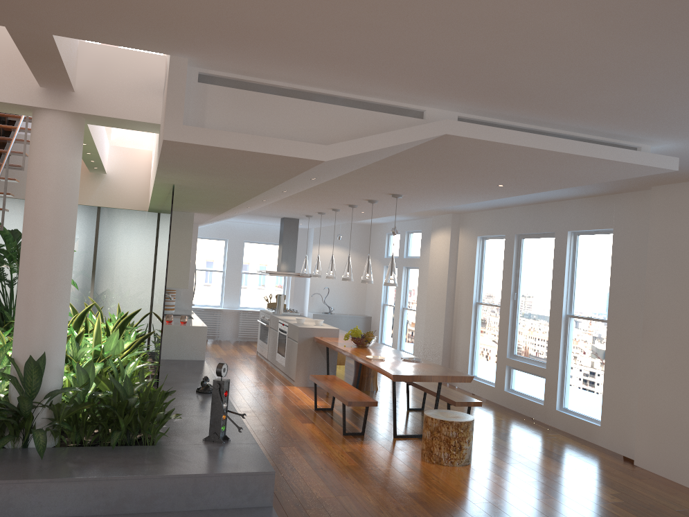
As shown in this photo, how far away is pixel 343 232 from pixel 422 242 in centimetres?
273

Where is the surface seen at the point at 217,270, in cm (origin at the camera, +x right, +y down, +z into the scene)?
(-272, 26, 1317)

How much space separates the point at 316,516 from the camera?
4.13 m

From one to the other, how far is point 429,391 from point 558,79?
4.59 meters

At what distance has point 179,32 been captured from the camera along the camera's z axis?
9.32 ft

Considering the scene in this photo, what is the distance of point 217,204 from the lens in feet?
21.3

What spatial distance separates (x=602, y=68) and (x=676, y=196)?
3.39 meters

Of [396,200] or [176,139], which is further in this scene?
[396,200]

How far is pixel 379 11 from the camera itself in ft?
8.05

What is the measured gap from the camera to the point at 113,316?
7257mm

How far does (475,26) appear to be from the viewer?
8.31ft

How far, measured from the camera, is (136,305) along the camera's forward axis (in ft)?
27.4

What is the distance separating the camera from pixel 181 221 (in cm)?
788

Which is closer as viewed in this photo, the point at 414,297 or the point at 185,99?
the point at 185,99

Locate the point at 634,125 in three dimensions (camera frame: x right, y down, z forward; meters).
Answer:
(1.82, -0.83, 3.84)

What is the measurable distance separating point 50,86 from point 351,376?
681 cm

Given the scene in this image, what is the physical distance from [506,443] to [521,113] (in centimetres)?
390

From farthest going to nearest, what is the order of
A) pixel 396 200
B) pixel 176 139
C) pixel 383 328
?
pixel 383 328
pixel 396 200
pixel 176 139

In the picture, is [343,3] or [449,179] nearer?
[343,3]

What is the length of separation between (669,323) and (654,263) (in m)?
0.60

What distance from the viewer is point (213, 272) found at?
13.1 meters

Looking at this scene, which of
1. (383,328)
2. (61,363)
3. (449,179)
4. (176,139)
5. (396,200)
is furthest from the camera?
(383,328)

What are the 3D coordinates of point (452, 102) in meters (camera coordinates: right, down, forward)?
(0.64, -0.93, 3.65)
